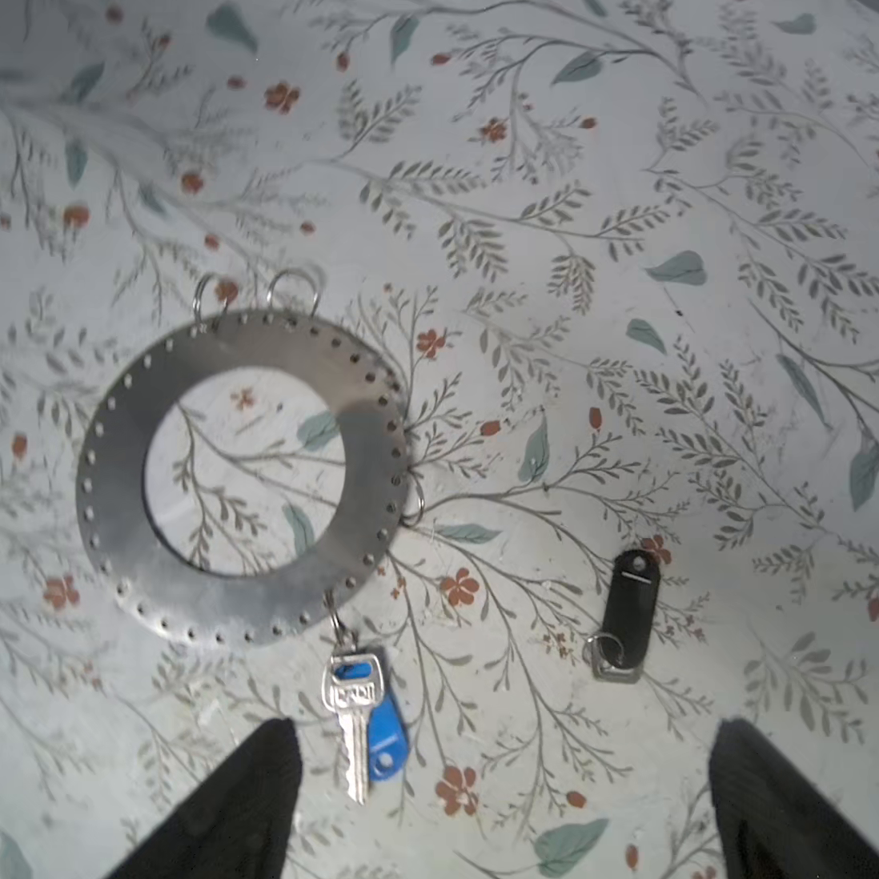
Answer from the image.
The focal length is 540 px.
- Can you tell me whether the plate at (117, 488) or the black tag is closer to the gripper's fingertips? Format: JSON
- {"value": "black tag"}
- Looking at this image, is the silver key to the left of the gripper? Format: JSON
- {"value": true}
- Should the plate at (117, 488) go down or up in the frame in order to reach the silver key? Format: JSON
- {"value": "down"}
